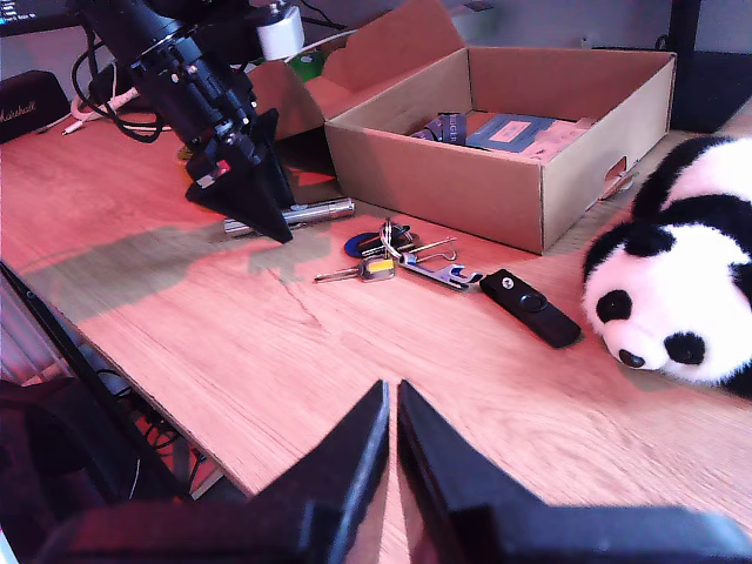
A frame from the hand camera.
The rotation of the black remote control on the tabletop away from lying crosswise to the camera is 61 degrees.
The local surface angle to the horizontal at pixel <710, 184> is 28 degrees.
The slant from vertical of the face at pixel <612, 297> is 25 degrees.
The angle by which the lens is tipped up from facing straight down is 53 degrees.
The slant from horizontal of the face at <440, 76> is 89 degrees.
